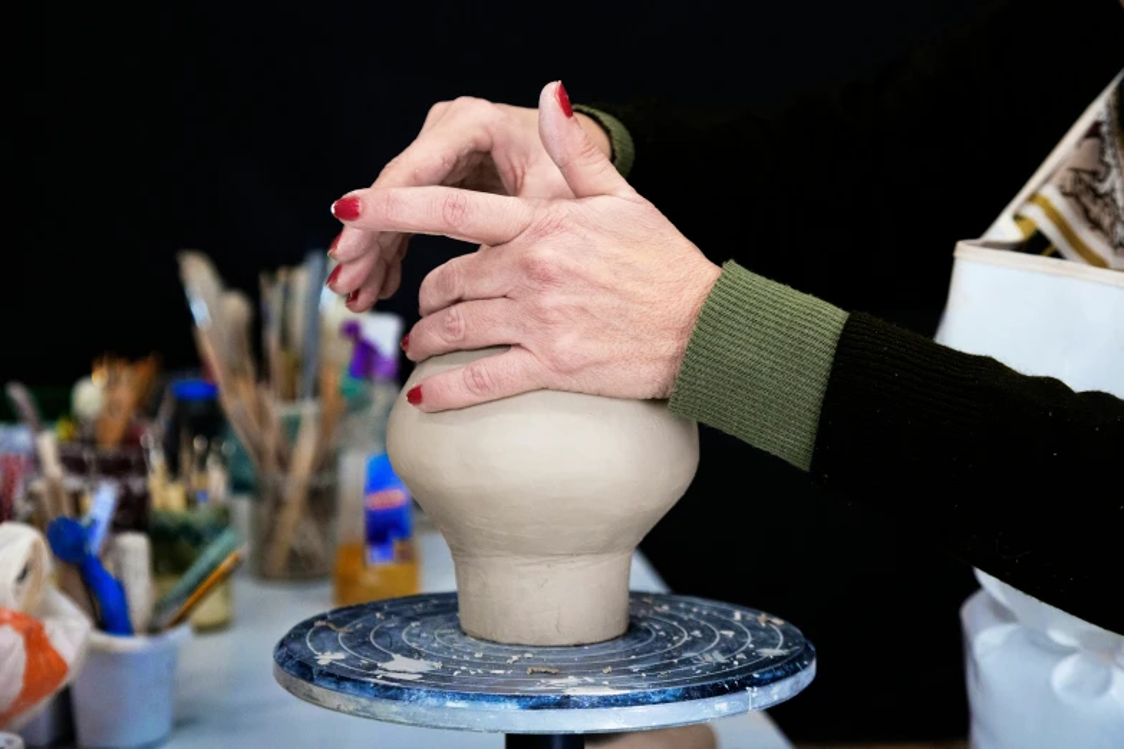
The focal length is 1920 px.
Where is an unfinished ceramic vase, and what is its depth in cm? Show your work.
Location: (543, 502)
Opposite edges: (391, 428), (635, 545)
Apparent span = √((635 - 391)² + (545 - 428)²) = 271 px
Actual span ≈ 13.1 cm
Depth = focal length · actual span / apparent span = 1920 · 13.1 / 271 = 92.8 cm
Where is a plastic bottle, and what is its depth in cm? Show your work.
Location: (372, 474)
Opposite edges: (369, 316), (372, 597)
Apparent span = √((372 - 369)² + (597 - 316)²) = 281 px
Actual span ≈ 19.2 cm
Depth = focal length · actual span / apparent span = 1920 · 19.2 / 281 = 131.2 cm
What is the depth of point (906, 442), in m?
0.900
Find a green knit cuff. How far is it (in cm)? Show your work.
Location: (760, 363)
Opposite edges: (751, 273), (767, 451)
Apparent span = √((767 - 751)² + (451 - 273)²) = 179 px
Actual span ≈ 8.5 cm
Depth = focal length · actual span / apparent span = 1920 · 8.5 / 179 = 91.2 cm
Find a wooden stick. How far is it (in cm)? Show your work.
Location: (294, 491)
Opposite edges: (274, 574), (313, 403)
Apparent span = √((313 - 274)² + (574 - 403)²) = 175 px
Actual span ≈ 12.5 cm
Depth = focal length · actual span / apparent span = 1920 · 12.5 / 175 = 137.1 cm
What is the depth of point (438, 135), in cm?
100.0
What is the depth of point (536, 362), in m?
0.917
